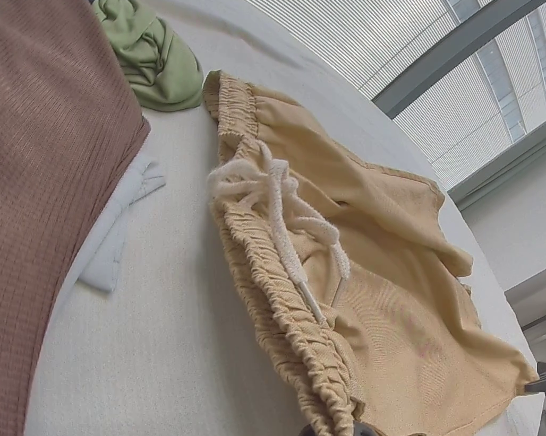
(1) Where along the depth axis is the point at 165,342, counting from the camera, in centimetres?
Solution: 10.9 centimetres
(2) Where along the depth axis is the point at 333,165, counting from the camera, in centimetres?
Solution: 21.3 centimetres
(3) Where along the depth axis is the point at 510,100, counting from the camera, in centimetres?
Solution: 132.4 centimetres
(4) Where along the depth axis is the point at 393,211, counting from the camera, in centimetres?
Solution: 22.0 centimetres
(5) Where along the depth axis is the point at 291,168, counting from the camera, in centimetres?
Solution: 21.4 centimetres
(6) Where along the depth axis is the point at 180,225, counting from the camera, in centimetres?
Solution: 15.6 centimetres
